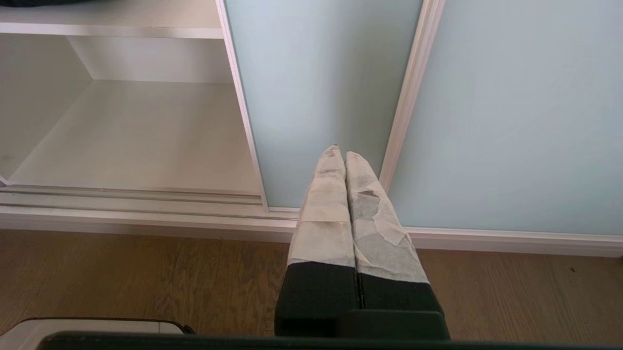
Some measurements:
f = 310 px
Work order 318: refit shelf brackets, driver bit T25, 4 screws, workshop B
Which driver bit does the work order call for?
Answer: The work order calls for a T25 driver bit.
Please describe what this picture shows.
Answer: A gripper with two tape-wrapped fingers points at a white-framed cabinet with pale blue sliding panels, partly open to show an empty shelf space above a wooden floor.
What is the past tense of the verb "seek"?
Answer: Sought
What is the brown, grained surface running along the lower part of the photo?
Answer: It is a wooden floor.
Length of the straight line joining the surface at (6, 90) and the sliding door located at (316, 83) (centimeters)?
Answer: 91.4
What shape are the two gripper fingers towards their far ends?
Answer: Tapered, narrowing to points
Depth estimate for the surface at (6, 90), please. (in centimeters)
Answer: 83.9
